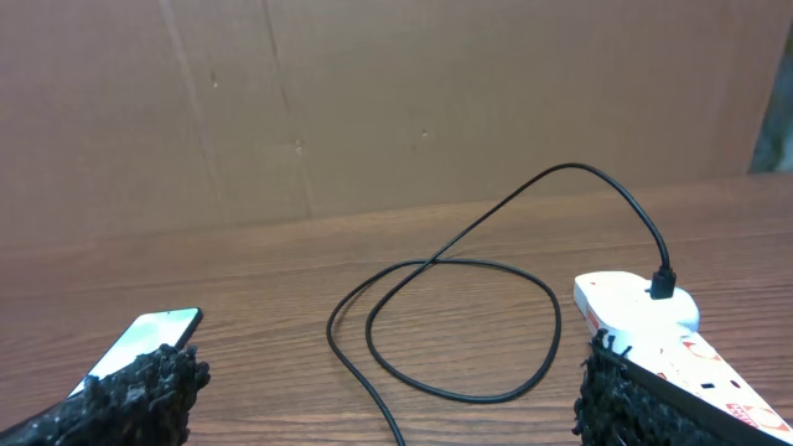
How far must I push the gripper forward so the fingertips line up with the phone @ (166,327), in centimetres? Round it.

26 cm

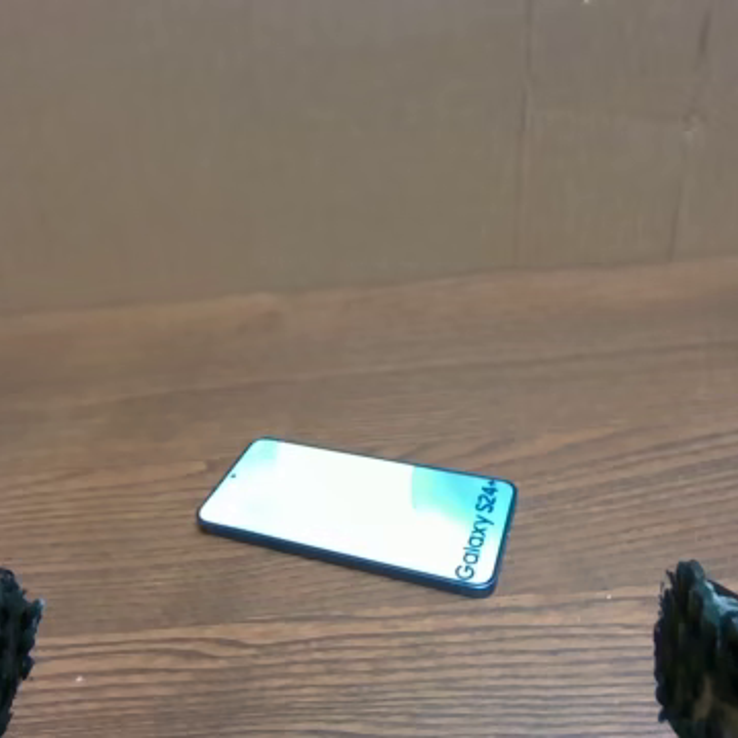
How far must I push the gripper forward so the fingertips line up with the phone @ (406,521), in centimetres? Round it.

20 cm

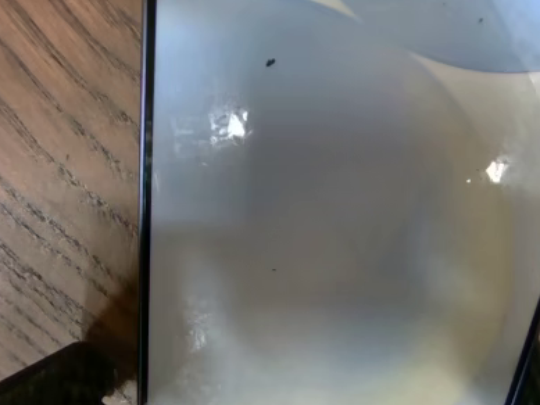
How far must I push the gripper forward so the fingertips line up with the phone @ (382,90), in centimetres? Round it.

1 cm

